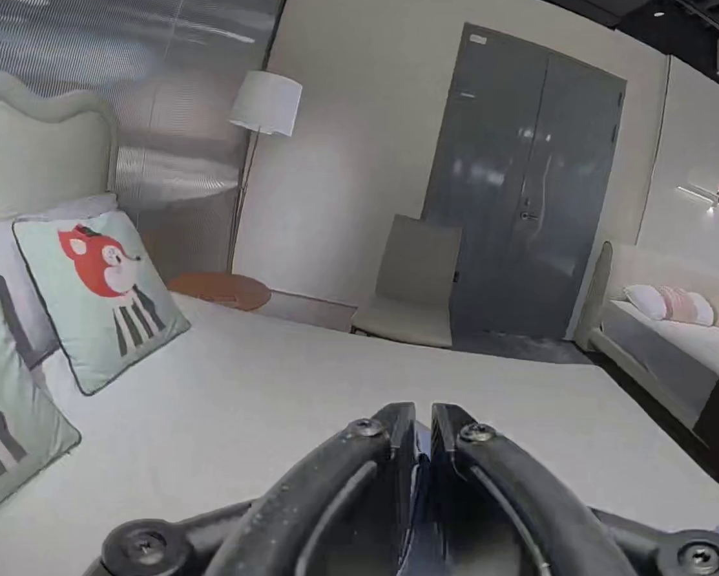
- Tell me the distance between the camera and pixel x=536, y=44. [feet] Just the number.
= 7.1
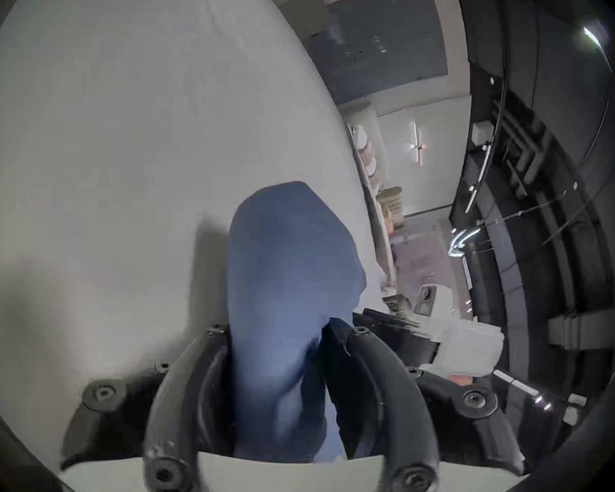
- Tell me the distance between the camera and pixel x=374, y=106. [feet] Just the number.
= 8.5
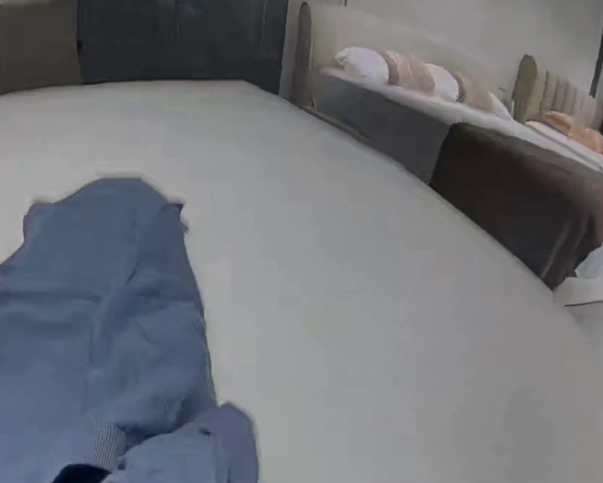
- Tell me the distance between the camera and pixel x=464, y=191. [feet] Just the number.
= 5.2
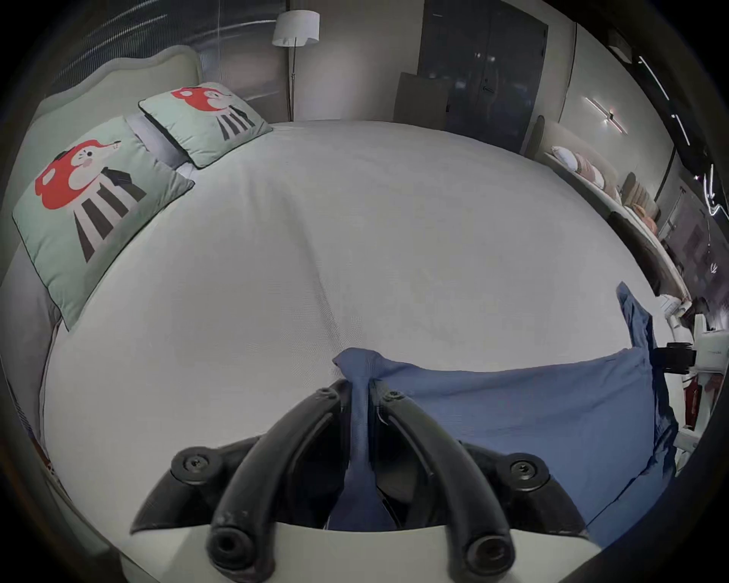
- Tell me the distance between the camera and pixel x=517, y=328. [feet] Just the number.
= 0.6
